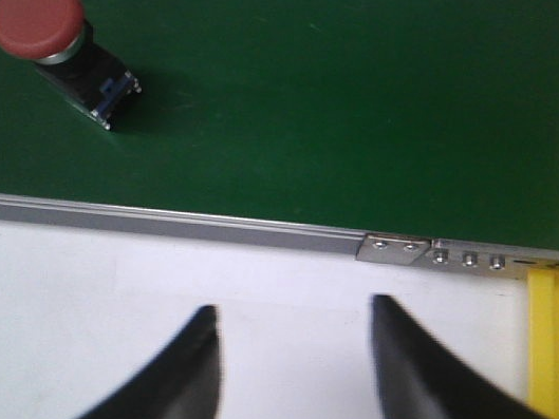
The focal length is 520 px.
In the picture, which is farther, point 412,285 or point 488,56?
point 412,285

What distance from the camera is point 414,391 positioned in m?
0.082

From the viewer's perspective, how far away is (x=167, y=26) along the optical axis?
11.67 inches

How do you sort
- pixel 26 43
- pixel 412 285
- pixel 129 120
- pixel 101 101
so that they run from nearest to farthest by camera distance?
1. pixel 26 43
2. pixel 101 101
3. pixel 129 120
4. pixel 412 285

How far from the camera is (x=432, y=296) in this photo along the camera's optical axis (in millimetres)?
320

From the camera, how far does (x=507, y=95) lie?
279 mm

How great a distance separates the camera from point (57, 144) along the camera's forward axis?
0.281 meters

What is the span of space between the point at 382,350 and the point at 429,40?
0.755 ft

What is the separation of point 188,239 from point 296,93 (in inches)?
4.72

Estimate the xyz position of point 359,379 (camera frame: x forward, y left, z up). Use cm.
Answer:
(30.9, -4.7, -10.0)

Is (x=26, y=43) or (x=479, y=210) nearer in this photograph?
(x=26, y=43)

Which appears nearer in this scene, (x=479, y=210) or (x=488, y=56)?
(x=479, y=210)

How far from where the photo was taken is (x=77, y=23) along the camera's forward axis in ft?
0.704

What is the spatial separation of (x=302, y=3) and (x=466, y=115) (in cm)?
11.2

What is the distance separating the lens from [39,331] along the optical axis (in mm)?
326

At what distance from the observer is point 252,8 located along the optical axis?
0.297 m

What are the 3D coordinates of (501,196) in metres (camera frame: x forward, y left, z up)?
(0.265, -0.113, 0.007)

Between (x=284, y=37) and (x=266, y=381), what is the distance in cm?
20.0

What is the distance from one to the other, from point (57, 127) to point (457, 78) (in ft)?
0.715

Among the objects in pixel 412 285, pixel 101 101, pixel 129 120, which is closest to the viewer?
pixel 101 101

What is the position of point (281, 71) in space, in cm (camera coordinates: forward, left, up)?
(28.7, -0.1, 7.7)

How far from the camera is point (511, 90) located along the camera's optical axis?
279mm

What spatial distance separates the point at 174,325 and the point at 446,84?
0.697 ft
